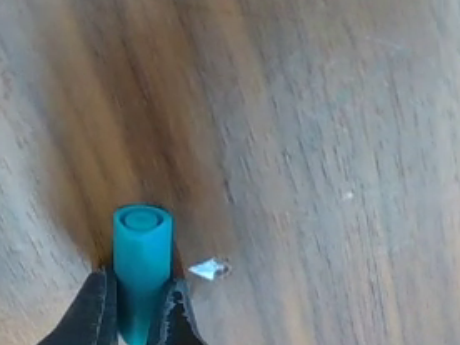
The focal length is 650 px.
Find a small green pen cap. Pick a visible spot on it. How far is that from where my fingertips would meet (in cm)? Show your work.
Where the fingertips would meet: at (137, 294), depth ~ 14.8 cm
Small green pen cap: at (142, 254), depth ~ 13.3 cm
Ahead = object depth - fingertip depth = 13.3 - 14.8 = -1.5 cm
Right of the fingertips ~ 0.2 cm
Down from the fingertips ~ -1.1 cm
Total distance = sqrt(ahead**2 + right**2 + down**2) = sqrt((-1.5)**2 + 0.2**2 + (-1.1)**2) = 1.9 cm
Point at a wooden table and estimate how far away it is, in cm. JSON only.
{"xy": [430, 82], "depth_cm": 12.5}
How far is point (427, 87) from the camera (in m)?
0.126
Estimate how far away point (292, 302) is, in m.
0.153
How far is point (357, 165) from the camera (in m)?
0.135
